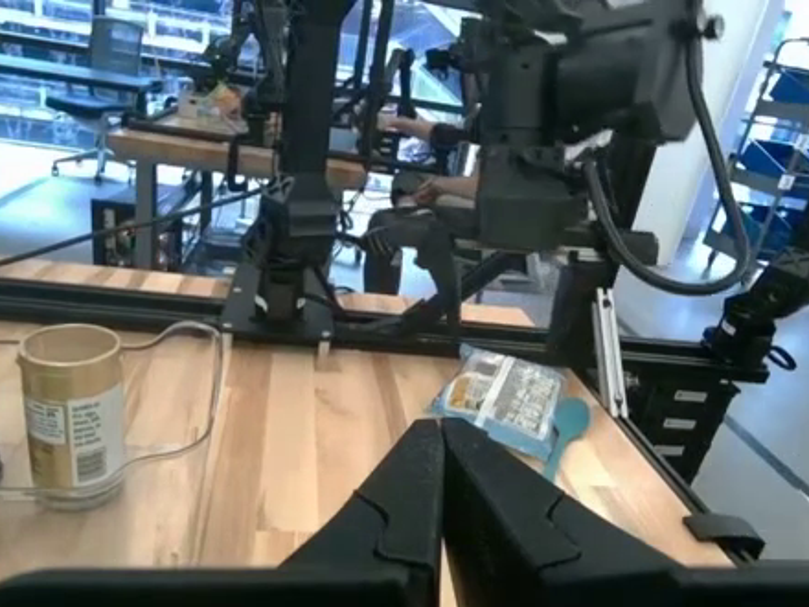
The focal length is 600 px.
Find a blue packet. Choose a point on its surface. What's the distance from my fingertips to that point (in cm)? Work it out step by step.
Where the fingertips would meet: pixel (446, 441), depth ≈ 11.0 cm
Blue packet: pixel (501, 394), depth ≈ 56.8 cm
Forward = object depth − fingertip depth = 56.8 − 11.0 = 45.8 cm
Right of the fingertips ≈ 9.4 cm
Down from the fingertips ≈ 3.6 cm
Straight-line distance = √(forward² + right² + down²) = √(45.8² + 9.4² + 3.6²) = 46.9 cm
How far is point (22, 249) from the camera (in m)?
3.00
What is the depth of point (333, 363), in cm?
65.6
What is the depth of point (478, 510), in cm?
7.7
